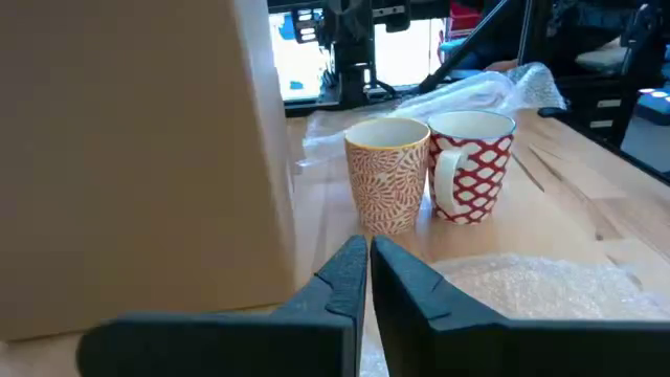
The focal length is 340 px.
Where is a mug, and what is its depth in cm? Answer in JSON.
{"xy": [378, 163], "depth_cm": 31.4}
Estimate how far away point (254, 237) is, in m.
0.248
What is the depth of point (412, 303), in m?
0.065
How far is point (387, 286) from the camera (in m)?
0.084
